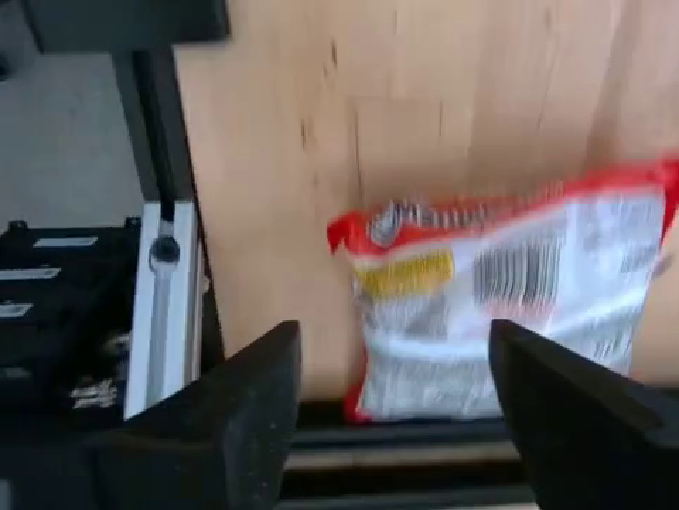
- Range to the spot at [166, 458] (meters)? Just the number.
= 0.044
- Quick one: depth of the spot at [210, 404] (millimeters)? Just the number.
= 65
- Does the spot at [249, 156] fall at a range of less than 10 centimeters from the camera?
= No
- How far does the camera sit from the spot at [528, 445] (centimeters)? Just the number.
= 8.7
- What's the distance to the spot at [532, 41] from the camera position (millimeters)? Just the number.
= 149
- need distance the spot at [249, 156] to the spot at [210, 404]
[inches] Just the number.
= 4.6
